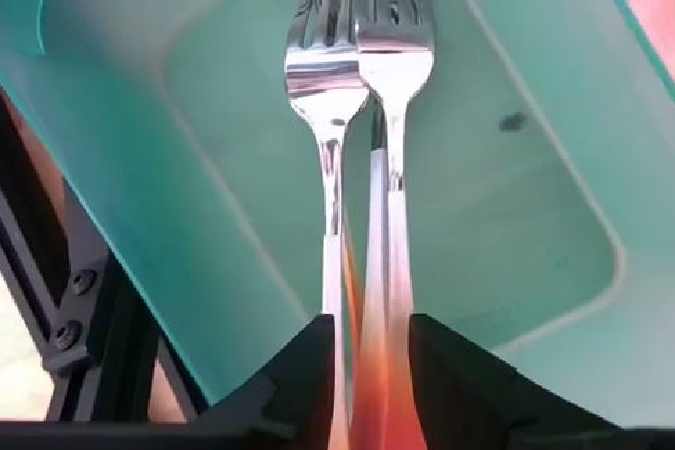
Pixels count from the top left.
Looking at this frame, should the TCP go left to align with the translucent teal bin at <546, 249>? no
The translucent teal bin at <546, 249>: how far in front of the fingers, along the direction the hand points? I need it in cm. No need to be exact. 5 centimetres
